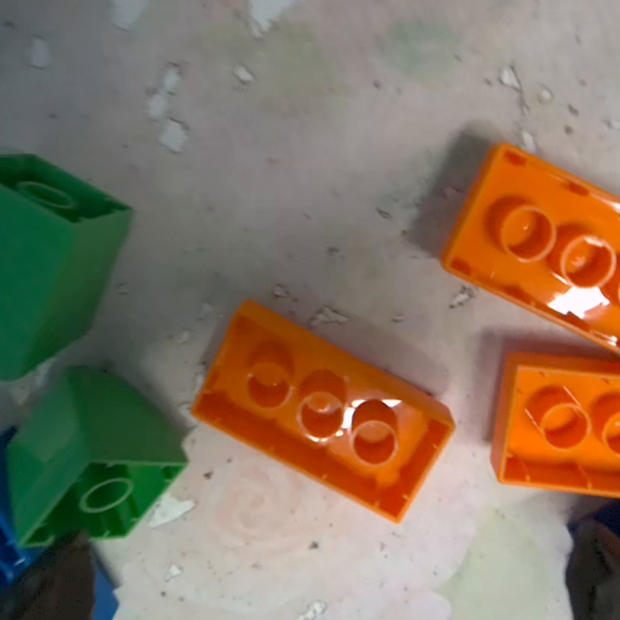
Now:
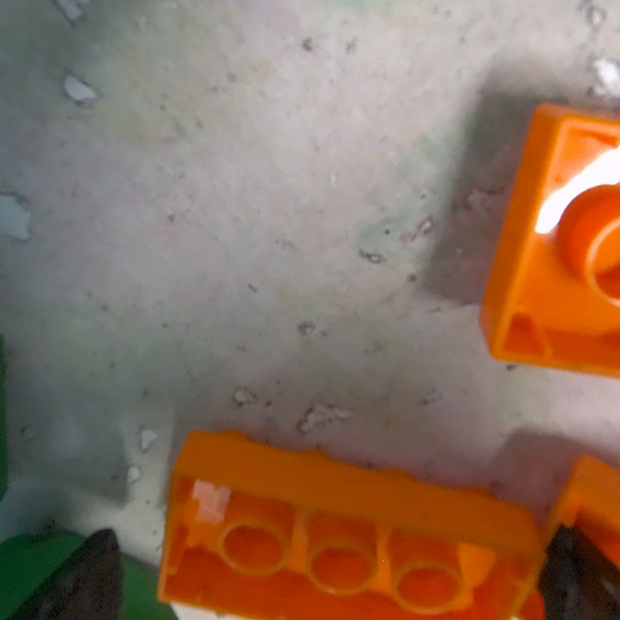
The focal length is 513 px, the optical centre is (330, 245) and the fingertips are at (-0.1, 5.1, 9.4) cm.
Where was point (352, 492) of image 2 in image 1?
[340, 360]
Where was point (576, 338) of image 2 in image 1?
[491, 280]
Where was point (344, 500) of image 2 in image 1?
[334, 364]
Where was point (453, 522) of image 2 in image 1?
[401, 395]
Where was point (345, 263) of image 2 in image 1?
[367, 214]
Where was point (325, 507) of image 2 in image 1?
[320, 367]
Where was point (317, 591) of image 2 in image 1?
[298, 436]
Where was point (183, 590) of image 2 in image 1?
[208, 412]
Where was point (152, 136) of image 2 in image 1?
[276, 110]
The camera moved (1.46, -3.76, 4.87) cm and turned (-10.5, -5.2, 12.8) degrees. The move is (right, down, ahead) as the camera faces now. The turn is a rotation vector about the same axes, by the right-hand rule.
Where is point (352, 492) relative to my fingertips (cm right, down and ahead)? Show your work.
Same point in image 1: (340, 360)
Lens distortion: small
Corrected for the turn = (340, 360) rotated by (10.5, 5.2, -12.8) degrees = (400, 255)
Parallax in y = 255 - 492 = -237 px
Pixels from centre = 255 - 245 = 10 px
Depth = (focal length * move down - pixels from centre * move ahead) / parallax = (513 * (-3.76) - 10 * 4.87) / (-237) = (-1928.88 - 48.7) / (-237) = -1977.58 / (-237) = 8.3 cm
Right of the camera: about 0.4 cm
Down from the camera: about 3.7 cm
Offset = (right, down, depth) - fingertips = (0.4, 3.7, 8.3) - (-0.1, 5.1, 9.4) = (0.5, -1.4, -1.1) cm
Would the fingertips close on that exact spot? maybe
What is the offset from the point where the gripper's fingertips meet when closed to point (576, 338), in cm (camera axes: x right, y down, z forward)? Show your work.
Same point in image 1: (491, 280)
Lens distortion: small
Corrected for the turn = (491, 280) rotated by (10.5, 5.2, -12.8) degrees = (539, 142)
Parallax in y = 142 - 338 = -196 px
Pixels from centre = 142 - 245 = -103 px
Depth = (focal length * move down - pixels from centre * move ahead) / parallax = (513 * (-3.76) - (-103) * 4.87) / (-196) = (-1928.88 - (-501.61)) / (-196) = -1427.27 / (-196) = 7.3 cm
Right of the camera = (x - centre x) * depth / focal length = (576 - 330) * 7.3 / 513 = 3.5 cm
Down from the camera = (y - centre y) * depth / focal length = (338 - 245) * 7.3 / 513 = 1.3 cm
Offset = (right, down, depth) - fingertips = (3.5, 1.3, 7.3) - (-0.1, 5.1, 9.4) = (3.6, -3.8, -2.1) cm
Would the fingertips close on that exact spot? no
